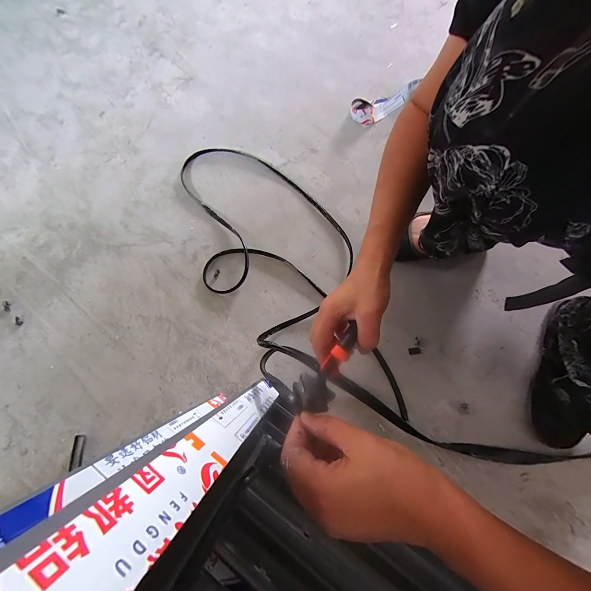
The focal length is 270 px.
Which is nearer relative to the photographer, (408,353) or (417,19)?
(408,353)

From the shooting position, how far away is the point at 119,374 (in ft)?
1.587

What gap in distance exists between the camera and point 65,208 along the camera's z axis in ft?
1.929

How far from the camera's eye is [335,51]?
67.6 centimetres

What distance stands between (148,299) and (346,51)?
76.9 cm

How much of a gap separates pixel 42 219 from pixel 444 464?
0.916 metres

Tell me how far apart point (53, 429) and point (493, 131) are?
68.6 cm

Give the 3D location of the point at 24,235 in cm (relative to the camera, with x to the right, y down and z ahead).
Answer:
(-57.4, -12.7, 56.8)

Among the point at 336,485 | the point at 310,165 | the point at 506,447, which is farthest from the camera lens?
the point at 310,165

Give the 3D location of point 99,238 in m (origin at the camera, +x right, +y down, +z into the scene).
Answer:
(-0.412, -0.120, 0.563)

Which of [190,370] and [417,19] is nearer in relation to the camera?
[190,370]

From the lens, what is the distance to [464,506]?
0.548 ft

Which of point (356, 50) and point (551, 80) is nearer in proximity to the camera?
point (551, 80)

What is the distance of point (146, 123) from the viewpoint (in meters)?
0.641

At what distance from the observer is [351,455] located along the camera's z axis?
200mm

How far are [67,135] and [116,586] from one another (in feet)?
2.914

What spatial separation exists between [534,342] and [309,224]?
47.3 centimetres

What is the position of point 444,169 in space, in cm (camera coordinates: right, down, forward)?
(11.2, -9.5, 20.2)

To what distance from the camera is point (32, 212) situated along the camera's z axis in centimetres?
58.4

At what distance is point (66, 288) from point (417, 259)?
2.264ft

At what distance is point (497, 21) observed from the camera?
135 millimetres

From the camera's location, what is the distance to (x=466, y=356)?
48.8cm

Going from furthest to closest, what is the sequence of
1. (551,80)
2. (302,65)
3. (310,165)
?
1. (302,65)
2. (310,165)
3. (551,80)
